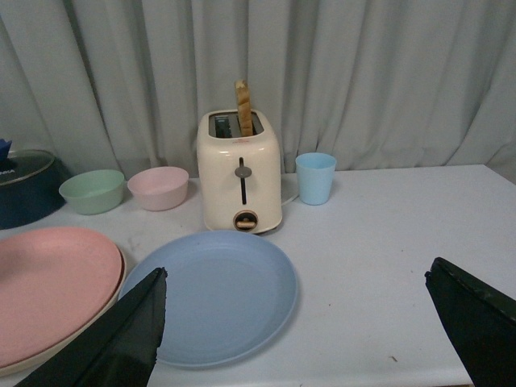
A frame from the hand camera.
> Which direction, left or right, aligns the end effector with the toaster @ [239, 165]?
Left
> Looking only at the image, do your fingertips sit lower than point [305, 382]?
No
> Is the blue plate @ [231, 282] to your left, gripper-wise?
Yes
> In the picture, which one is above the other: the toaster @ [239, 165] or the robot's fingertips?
The toaster @ [239, 165]
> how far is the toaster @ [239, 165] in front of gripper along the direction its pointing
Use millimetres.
About 359 millimetres
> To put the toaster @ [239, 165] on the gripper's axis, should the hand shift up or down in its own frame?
Down
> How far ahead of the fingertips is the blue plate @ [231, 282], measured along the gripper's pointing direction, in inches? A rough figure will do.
About 10 inches
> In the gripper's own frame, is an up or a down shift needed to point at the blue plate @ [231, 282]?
Down
